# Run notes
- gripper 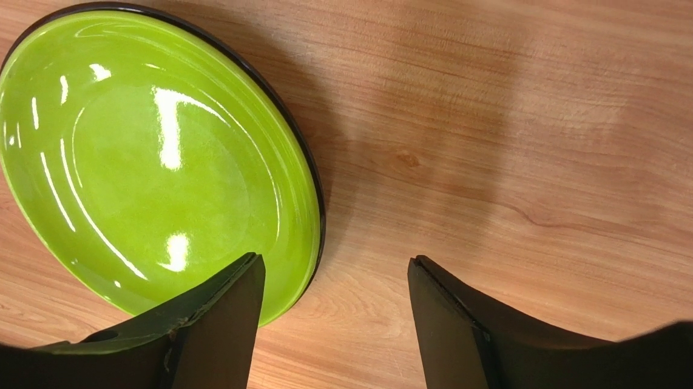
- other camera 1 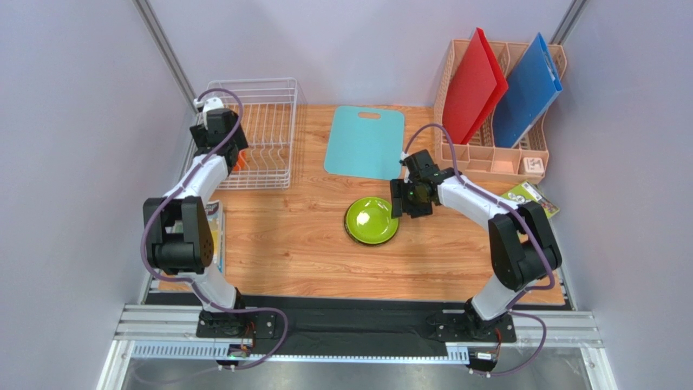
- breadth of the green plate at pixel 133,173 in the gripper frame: 15 cm.
